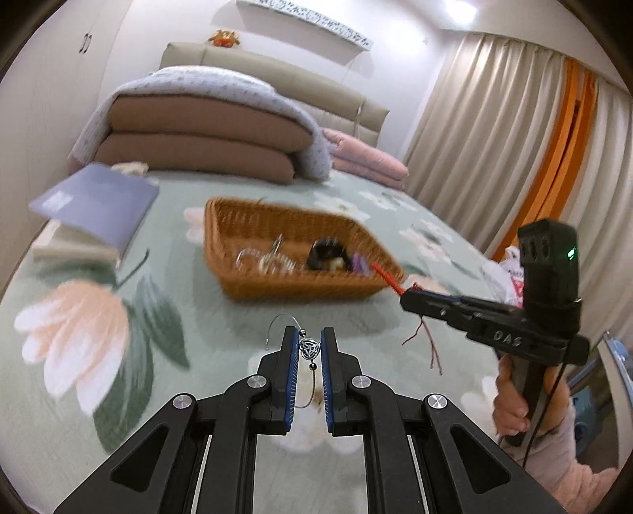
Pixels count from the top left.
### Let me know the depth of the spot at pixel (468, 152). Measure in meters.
Estimated at 1.571 meters.

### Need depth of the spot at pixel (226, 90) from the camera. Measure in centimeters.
50.4 centimeters, roughly.

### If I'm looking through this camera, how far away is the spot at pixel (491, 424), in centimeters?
23.7 centimeters, roughly.

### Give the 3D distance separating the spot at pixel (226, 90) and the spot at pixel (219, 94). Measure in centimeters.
approx 2.3 centimeters

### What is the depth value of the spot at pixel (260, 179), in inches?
Close to 28.1 inches.

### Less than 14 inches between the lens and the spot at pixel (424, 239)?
Nope

